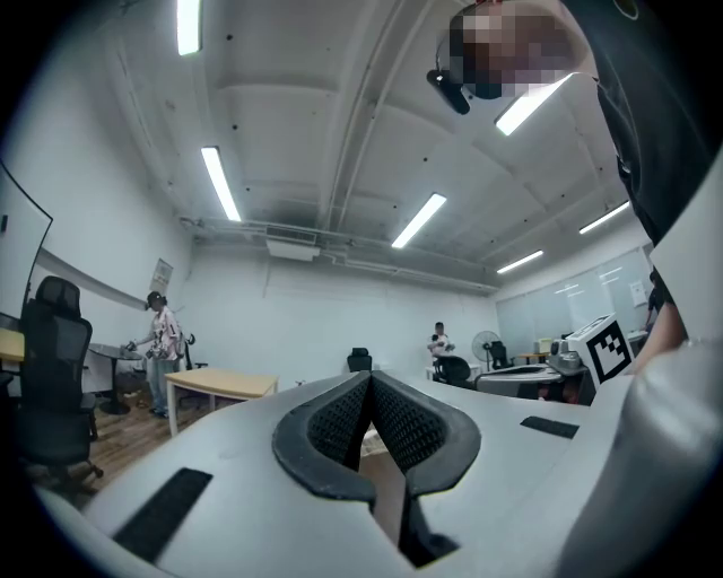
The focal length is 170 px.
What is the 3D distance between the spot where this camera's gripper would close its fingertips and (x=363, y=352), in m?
3.339

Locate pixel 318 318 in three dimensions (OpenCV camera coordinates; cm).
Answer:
(-98.2, 62.0, 331.0)

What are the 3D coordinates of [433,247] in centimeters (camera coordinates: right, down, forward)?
(179.0, -109.3, 441.1)

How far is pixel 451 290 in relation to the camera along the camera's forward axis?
15.236ft

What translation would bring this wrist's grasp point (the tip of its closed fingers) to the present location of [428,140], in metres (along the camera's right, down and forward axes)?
(0.829, -2.068, 1.718)

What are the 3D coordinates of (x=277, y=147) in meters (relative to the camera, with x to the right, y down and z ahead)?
(-1.203, -1.889, 1.749)

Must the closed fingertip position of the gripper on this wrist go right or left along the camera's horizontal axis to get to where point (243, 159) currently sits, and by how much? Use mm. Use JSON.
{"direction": "left", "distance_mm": 1777}

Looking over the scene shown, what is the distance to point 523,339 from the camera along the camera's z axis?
12.296ft

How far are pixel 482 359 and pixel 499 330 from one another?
4.909ft

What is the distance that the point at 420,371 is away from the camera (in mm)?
3559

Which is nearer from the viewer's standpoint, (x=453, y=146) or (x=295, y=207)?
(x=453, y=146)

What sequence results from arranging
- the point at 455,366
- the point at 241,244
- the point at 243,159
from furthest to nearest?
the point at 241,244, the point at 243,159, the point at 455,366

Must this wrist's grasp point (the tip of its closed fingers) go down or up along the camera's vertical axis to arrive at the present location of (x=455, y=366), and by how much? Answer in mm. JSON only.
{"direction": "down", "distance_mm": 429}

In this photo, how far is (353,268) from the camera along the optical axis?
154.31 inches

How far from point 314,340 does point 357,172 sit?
3058 mm

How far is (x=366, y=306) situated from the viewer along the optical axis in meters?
3.714

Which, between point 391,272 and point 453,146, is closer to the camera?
point 453,146

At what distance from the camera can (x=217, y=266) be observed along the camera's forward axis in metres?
2.920

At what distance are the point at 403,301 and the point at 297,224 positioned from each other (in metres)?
2.961

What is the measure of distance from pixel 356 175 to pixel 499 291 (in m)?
5.434

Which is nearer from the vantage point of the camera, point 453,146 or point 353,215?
point 453,146

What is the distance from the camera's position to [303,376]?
9.431 feet

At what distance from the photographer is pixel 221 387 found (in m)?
1.098

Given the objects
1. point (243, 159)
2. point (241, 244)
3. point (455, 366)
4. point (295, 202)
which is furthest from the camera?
point (241, 244)

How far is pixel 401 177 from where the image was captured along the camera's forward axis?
8.102ft

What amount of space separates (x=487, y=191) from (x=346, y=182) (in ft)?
8.404

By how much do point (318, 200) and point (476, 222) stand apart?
340.4cm
